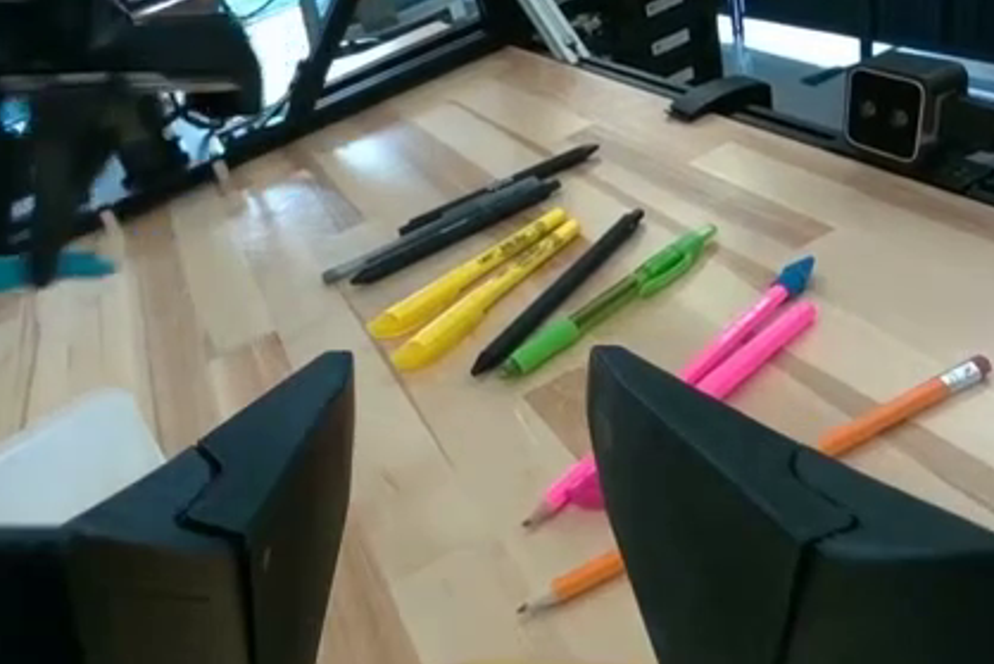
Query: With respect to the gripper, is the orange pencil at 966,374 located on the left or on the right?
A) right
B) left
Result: A)
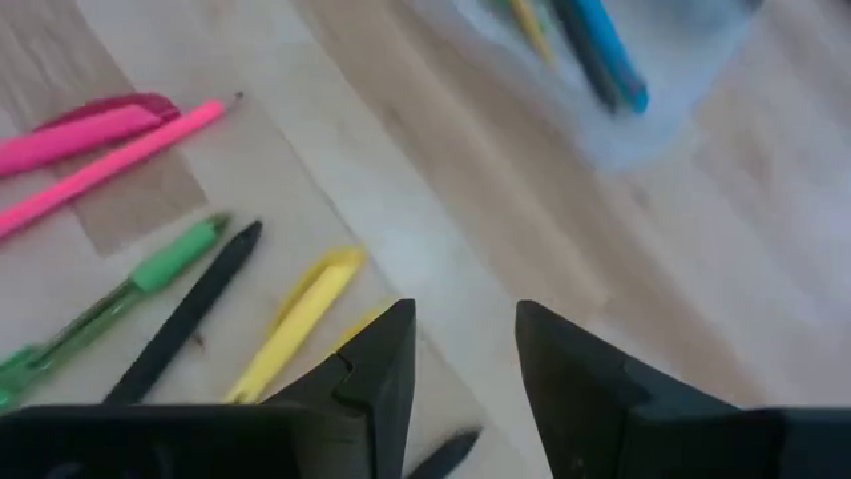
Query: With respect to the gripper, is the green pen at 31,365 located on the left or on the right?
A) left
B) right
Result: A)
